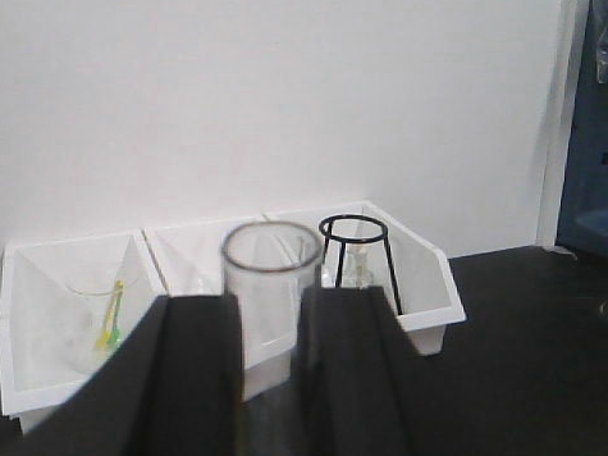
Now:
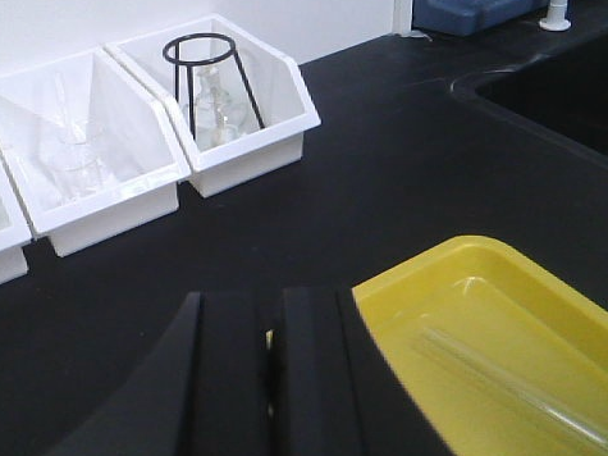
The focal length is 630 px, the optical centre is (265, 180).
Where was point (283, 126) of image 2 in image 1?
[425, 315]
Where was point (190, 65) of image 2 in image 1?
[344, 242]
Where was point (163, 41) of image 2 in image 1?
[319, 217]
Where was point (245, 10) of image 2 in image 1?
[394, 202]
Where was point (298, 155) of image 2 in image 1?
[437, 348]
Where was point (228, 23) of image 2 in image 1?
[378, 210]
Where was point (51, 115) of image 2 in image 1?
[205, 268]
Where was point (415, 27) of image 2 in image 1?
[559, 243]
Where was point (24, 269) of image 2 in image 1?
hidden
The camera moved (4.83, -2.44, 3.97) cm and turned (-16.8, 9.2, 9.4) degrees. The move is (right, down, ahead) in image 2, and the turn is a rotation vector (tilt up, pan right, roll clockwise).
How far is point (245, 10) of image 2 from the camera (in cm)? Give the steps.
Match in image 1: (394, 202)
Lens distortion: small
Corrected for the turn = (394, 202) rotated by (16.8, -9.2, -9.4) degrees = (280, 2)
Parallax in x = 280 - 245 = 35 px
Pixels from centre = 280 - 265 = 15 px
Depth = (focal length · move right - pixels from centre · move ahead) / parallax = (630 · 4.83 - 15 · 3.97) / 35 = (3042.9 - 59.55) / 35 = 2983.35 / 35 = 85.2 cm
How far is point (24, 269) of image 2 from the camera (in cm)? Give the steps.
Match in image 1: hidden, so can't triangulate
Estimated depth ≈ 60.6 cm
